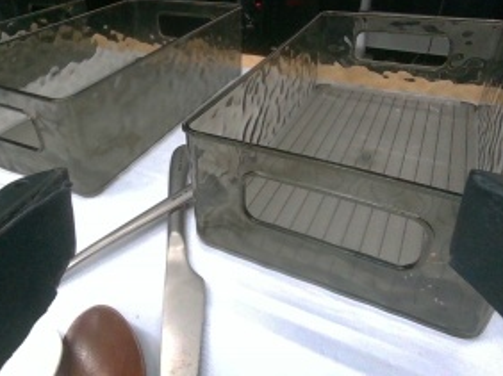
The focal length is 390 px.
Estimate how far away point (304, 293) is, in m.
0.200
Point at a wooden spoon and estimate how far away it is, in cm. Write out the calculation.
Location: (100, 344)
Endpoints: (63, 340), (136, 340)
Size in the image = 136 - 63 = 73 px
True size: about 3.1 cm
Distance = focal length * true size / size in the image = 390 * 3.1 / 73 = 16.6 cm
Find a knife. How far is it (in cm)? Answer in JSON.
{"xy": [184, 282], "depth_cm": 20.3}
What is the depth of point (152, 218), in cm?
24.0
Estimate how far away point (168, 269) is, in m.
0.210
